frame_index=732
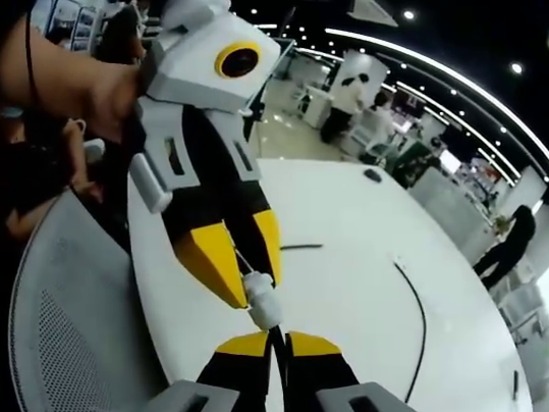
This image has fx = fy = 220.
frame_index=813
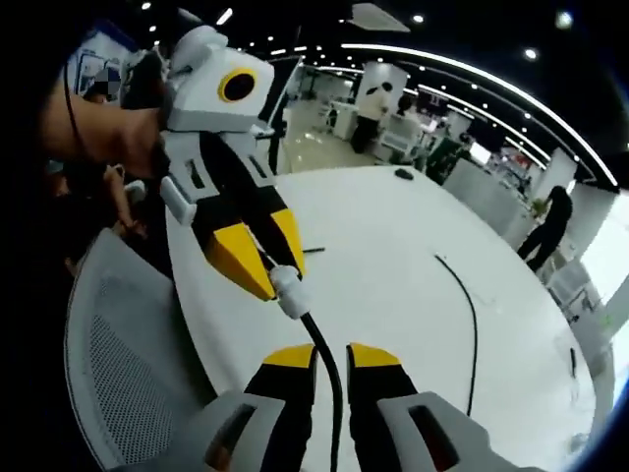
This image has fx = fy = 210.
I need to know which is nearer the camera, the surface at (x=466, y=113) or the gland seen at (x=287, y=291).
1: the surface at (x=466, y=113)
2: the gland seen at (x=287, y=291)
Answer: 2
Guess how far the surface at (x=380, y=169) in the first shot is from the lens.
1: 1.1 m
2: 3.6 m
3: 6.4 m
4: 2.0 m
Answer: 1
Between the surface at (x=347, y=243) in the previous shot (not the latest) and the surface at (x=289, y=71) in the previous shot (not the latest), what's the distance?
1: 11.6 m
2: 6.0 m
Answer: 2
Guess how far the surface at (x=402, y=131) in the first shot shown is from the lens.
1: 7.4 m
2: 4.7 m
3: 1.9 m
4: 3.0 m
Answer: 4
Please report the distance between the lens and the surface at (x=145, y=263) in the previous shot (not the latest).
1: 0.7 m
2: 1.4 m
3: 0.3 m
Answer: 3
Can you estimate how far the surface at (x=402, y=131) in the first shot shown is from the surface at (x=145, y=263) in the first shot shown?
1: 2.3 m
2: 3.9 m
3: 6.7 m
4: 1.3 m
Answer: 2
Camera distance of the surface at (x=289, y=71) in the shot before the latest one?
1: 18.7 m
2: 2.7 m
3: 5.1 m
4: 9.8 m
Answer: 3
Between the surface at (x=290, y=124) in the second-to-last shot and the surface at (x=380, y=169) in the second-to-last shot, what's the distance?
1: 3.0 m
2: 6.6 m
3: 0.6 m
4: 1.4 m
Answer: 1
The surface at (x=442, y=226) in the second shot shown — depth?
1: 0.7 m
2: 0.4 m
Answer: 1
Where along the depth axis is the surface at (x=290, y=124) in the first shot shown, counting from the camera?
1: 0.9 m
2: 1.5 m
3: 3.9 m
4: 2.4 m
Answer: 3
